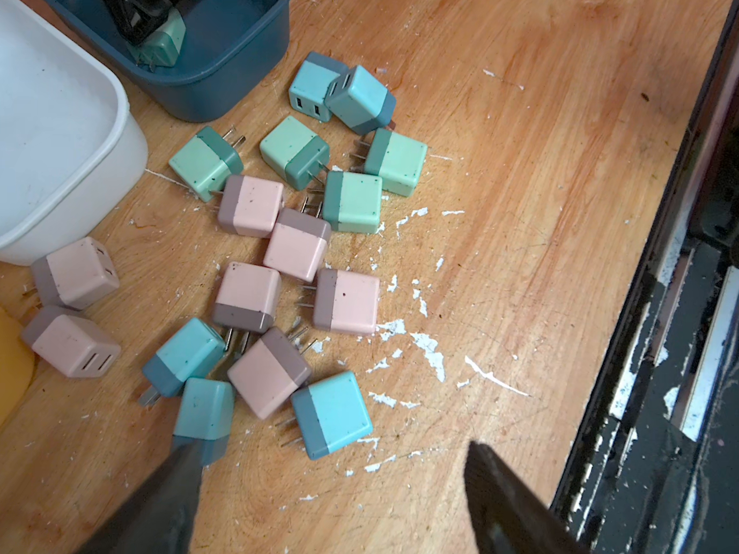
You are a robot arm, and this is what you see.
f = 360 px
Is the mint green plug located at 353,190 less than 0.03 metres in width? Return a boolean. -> False
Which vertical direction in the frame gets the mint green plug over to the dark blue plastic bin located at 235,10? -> up
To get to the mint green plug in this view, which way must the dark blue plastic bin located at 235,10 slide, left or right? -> right
